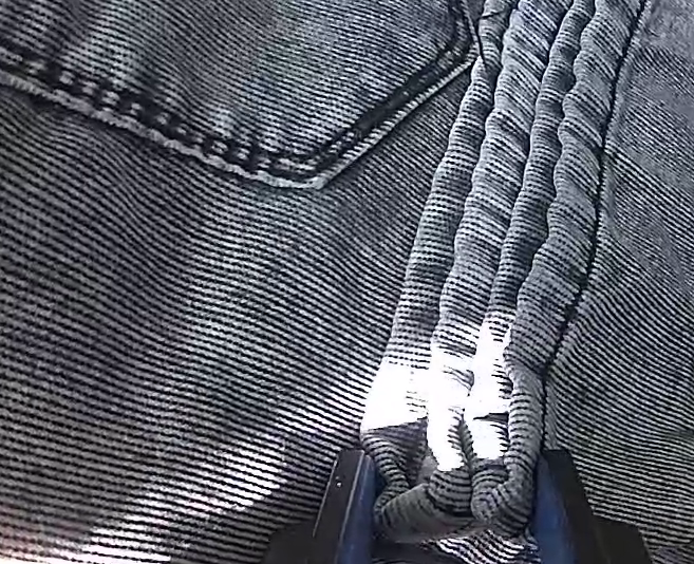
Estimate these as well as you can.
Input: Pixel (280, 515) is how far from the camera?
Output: 10.9 cm
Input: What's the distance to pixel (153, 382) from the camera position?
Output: 10.2 cm
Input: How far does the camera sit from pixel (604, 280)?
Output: 13.6 cm
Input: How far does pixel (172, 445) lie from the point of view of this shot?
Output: 10.3 cm
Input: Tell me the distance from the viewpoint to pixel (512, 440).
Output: 11.5 cm
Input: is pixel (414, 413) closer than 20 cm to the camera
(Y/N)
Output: Y
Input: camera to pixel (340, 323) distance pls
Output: 11.8 cm
